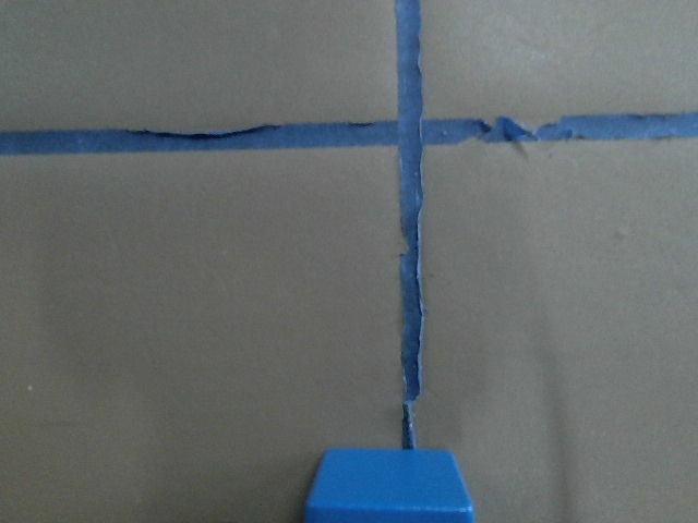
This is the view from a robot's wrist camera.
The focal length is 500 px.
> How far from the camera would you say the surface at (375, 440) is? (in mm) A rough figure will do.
198
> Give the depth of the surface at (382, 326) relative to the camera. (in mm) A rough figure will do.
200
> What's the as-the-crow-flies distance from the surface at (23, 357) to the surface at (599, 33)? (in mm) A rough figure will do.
268
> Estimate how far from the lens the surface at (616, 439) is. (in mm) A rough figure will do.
194
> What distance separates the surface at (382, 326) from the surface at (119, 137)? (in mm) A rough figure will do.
133
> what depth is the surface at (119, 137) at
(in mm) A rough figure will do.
209
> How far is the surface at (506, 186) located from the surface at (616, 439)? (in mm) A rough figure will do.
106
